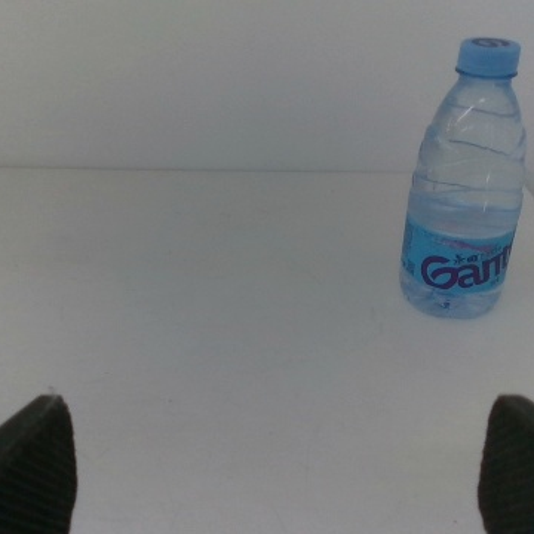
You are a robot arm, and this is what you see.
The bottle at (466, 195) measures 60 mm across.
The distance from the camera to the bottle at (466, 195) is 389 mm.
The longest visible dimension of the bottle at (466, 195) is 165 mm.
